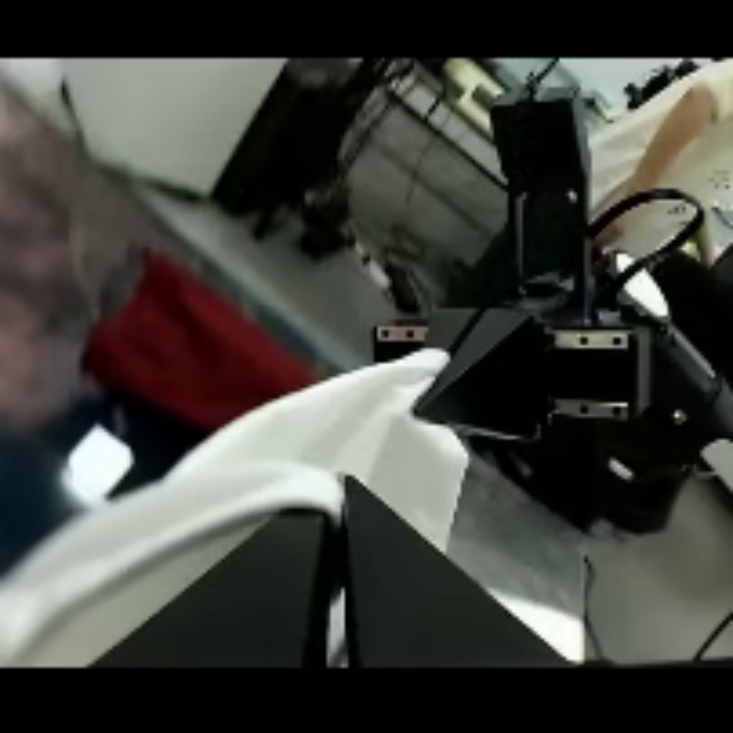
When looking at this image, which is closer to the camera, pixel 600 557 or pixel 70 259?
pixel 70 259

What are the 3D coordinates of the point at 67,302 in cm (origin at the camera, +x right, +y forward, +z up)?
(-34.1, 98.2, 7.3)

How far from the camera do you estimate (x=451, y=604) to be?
0.396ft

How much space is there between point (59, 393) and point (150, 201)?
44.0cm

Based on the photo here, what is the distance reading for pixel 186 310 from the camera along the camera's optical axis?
0.97 m

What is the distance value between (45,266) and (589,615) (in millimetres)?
852

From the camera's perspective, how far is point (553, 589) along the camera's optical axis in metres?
1.16

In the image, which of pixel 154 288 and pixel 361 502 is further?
pixel 154 288

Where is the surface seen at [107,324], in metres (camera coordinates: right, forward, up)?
(-0.286, 0.954, 0.046)

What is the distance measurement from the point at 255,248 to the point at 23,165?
0.37 meters

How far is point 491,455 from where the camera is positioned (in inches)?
51.26

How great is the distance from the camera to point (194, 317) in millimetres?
972

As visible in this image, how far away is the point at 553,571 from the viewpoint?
1.19 metres

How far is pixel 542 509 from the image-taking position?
1.28 meters

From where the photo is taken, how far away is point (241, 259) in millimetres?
1300

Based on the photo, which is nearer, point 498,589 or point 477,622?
point 477,622

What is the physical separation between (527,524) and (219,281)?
1.805 feet

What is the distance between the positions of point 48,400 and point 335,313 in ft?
1.93

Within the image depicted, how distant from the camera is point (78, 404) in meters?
0.89

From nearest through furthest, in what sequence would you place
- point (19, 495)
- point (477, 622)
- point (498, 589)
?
point (477, 622), point (19, 495), point (498, 589)

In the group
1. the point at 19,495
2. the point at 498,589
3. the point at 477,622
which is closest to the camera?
the point at 477,622

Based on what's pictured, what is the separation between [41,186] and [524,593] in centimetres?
80.2

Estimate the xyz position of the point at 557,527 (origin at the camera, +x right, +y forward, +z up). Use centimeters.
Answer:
(27.5, 126.8, -23.4)
